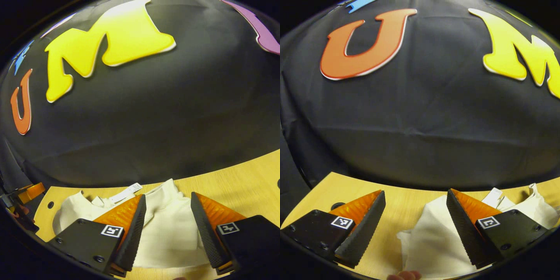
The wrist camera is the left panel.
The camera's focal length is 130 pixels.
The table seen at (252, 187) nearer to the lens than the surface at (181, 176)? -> yes
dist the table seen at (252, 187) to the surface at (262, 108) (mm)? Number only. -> 234
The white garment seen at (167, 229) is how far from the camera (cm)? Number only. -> 19.2
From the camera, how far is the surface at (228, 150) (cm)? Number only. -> 27.2
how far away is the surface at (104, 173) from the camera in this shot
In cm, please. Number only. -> 38.5
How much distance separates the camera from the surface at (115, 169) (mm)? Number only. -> 365
